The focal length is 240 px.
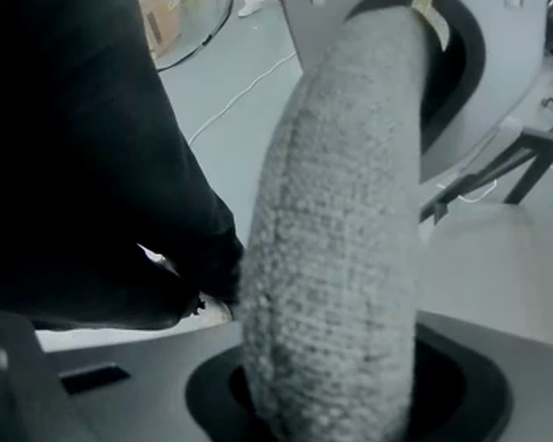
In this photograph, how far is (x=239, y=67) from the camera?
136.2 centimetres

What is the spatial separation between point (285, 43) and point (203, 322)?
5.576 feet

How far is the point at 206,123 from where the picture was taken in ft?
3.89

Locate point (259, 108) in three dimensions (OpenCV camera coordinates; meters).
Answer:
(-0.109, -0.573, 1.169)

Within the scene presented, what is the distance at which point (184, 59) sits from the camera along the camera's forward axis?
153.6cm

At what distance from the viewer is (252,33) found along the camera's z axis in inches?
61.00

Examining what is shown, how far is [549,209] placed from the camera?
2.140ft

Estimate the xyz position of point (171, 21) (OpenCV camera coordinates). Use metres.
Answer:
(-0.987, -1.546, 1.587)

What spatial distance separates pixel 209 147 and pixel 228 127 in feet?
0.47

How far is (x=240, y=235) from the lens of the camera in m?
0.93

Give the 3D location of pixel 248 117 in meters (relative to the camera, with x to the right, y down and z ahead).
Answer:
(-0.158, -0.510, 1.156)

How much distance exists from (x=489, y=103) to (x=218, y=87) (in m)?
1.51

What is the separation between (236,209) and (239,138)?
1.199 feet

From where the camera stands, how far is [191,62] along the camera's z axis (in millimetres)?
1491

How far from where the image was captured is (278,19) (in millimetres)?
1601

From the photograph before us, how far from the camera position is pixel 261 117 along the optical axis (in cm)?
114.1
